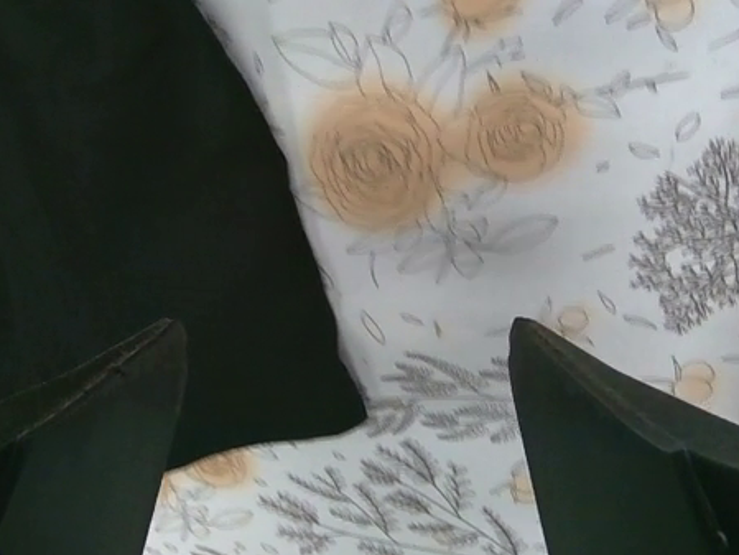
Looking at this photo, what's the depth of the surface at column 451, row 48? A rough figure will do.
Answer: 17 centimetres
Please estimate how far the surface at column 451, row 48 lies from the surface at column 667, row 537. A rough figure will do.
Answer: 13 centimetres
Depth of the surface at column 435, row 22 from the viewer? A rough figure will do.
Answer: 17 centimetres
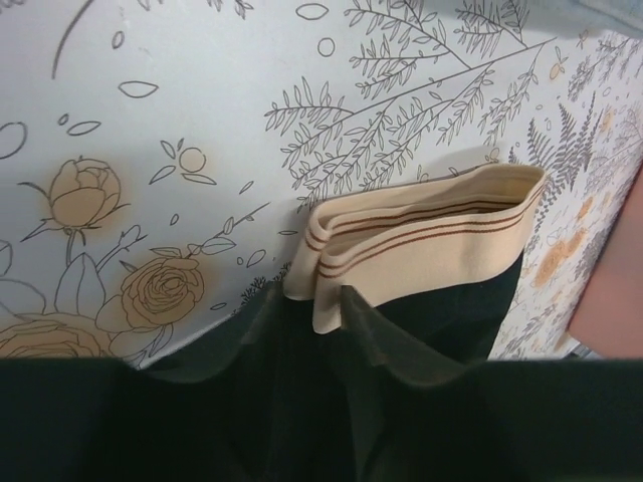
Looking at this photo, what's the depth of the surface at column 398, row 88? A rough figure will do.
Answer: 15 centimetres
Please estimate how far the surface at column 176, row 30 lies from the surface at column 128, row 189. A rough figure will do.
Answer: 4 centimetres
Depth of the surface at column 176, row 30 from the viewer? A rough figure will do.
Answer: 10 centimetres
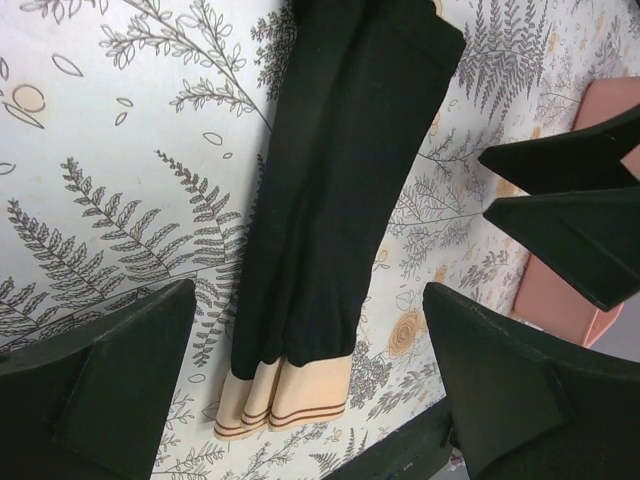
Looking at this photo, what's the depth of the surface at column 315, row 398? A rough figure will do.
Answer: 20 centimetres
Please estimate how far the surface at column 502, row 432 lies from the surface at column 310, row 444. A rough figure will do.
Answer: 21 centimetres
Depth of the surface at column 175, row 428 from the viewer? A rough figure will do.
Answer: 18 centimetres
